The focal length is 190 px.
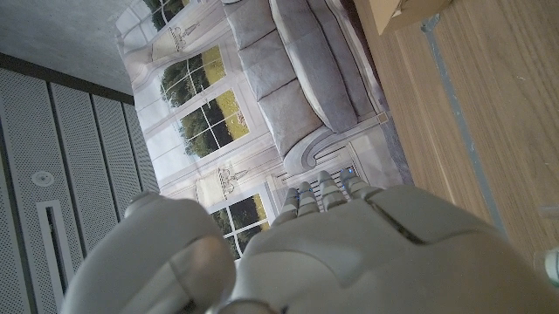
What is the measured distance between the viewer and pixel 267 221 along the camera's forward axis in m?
0.631

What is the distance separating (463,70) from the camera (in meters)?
0.261

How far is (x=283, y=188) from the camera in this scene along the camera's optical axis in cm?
62.7

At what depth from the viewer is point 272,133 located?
649mm

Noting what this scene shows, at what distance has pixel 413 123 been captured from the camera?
1.456 feet

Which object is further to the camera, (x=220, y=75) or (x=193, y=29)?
(x=193, y=29)

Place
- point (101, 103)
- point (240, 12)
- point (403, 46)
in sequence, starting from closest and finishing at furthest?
point (403, 46) < point (240, 12) < point (101, 103)

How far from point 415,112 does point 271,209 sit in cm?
45.3

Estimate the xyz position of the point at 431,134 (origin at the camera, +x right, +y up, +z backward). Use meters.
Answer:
(0.301, 0.058, -0.385)

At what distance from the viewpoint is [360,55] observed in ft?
1.878

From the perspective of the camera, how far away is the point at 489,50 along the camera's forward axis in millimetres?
218

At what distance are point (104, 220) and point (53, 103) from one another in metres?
0.657

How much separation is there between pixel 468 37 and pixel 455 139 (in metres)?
0.144

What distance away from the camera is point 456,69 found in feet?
0.898

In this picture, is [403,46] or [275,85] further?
[275,85]

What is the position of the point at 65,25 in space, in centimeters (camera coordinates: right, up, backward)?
(-102.2, 61.8, -92.3)

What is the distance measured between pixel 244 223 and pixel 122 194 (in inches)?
43.54

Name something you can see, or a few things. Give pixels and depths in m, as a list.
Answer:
- box (393, 13): 0.222 m
